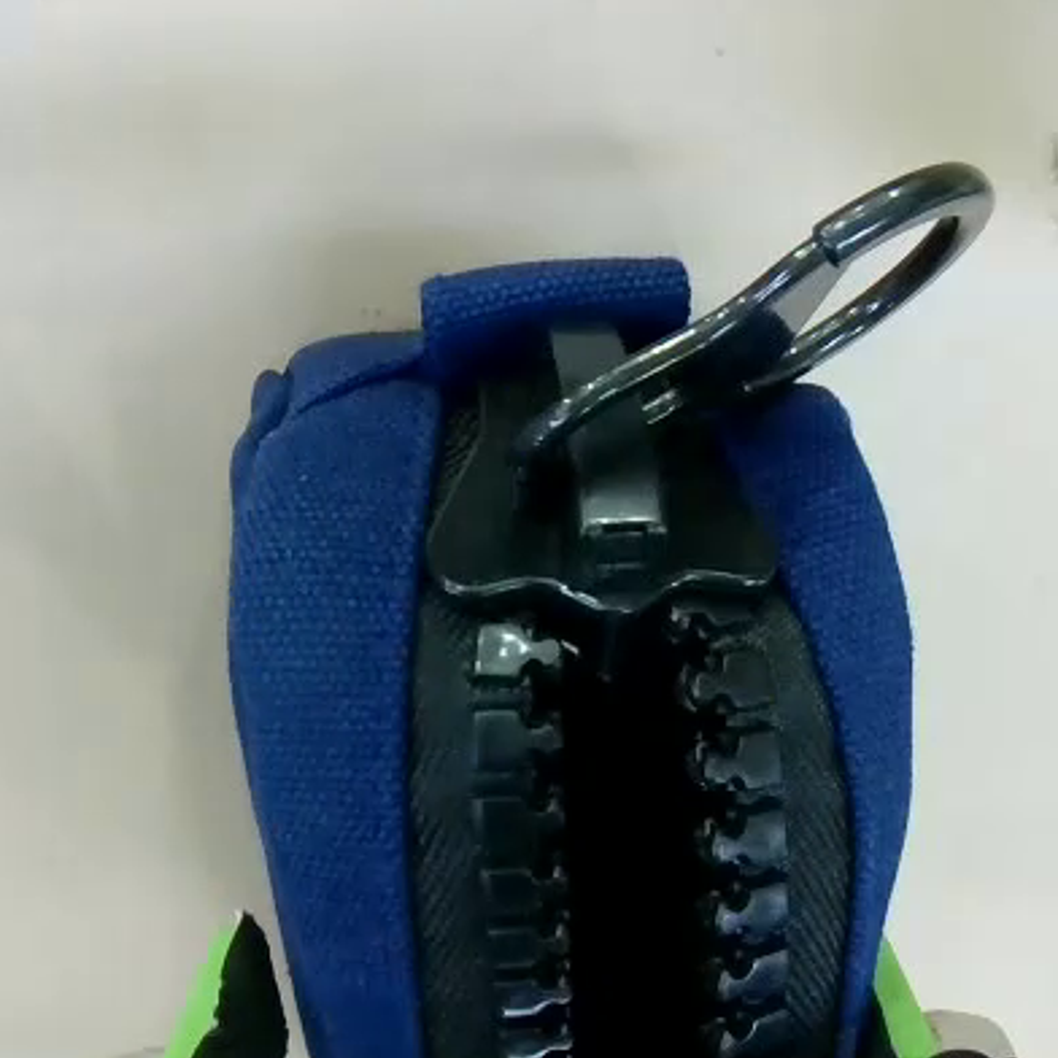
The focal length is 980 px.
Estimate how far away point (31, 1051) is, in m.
0.233
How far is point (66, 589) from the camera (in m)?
0.179
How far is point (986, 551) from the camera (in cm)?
18.8
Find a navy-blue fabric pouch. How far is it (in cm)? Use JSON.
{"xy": [584, 835], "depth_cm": 9.5}
